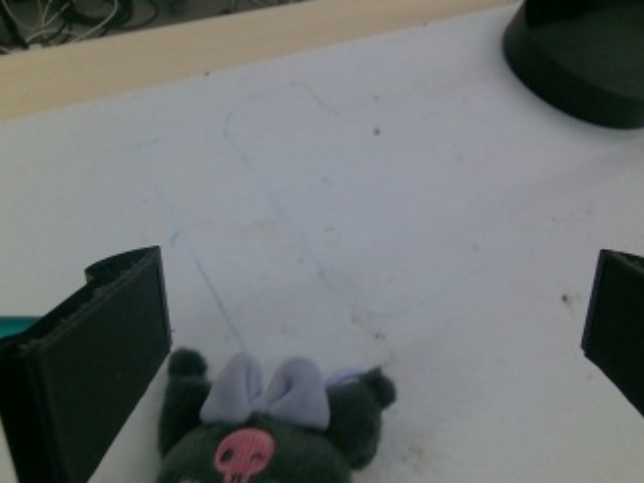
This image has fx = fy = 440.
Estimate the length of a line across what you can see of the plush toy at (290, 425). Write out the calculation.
Physical size: about 7.9 cm
Edge pixels: (162, 414), (379, 433)
Size in the image = sqrt((379 - 162)^2 + (433 - 414)^2) = 218 px
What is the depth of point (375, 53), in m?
0.342
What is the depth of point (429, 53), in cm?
35.5
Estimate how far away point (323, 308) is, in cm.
21.8
